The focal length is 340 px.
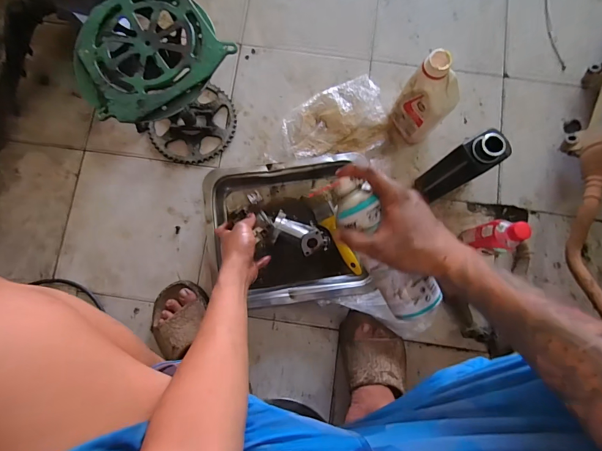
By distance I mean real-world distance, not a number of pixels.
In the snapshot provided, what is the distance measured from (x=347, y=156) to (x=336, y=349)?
1.266 feet

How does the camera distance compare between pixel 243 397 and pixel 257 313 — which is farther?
pixel 257 313

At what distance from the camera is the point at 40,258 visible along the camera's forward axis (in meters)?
0.683

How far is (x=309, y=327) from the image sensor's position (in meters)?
0.690

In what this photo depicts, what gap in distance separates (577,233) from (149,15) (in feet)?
2.695

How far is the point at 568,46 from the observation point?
0.834 metres

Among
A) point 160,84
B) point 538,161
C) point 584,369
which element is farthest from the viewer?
point 538,161

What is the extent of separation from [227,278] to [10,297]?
23.8cm

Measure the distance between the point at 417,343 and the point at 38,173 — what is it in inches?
34.77

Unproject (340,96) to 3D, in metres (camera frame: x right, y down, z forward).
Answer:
(0.086, -0.287, 0.770)

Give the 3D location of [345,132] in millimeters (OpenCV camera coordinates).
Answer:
(94, -203, 752)

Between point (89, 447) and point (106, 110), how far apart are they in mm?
426

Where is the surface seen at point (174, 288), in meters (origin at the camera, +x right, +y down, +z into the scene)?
(-0.251, 0.124, 0.667)

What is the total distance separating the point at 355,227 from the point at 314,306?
0.352 meters

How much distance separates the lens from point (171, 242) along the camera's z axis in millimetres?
707

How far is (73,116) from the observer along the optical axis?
31.44 inches

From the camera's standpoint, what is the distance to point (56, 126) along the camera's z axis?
0.770 meters

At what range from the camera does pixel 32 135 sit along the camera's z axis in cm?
74.2

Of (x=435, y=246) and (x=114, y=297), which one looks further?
(x=114, y=297)

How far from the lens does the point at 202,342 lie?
378 mm

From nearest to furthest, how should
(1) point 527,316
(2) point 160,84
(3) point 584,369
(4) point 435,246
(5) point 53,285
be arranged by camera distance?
(3) point 584,369 < (1) point 527,316 < (4) point 435,246 < (2) point 160,84 < (5) point 53,285

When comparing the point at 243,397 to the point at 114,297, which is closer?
the point at 243,397

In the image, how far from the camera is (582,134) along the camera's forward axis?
0.718 meters
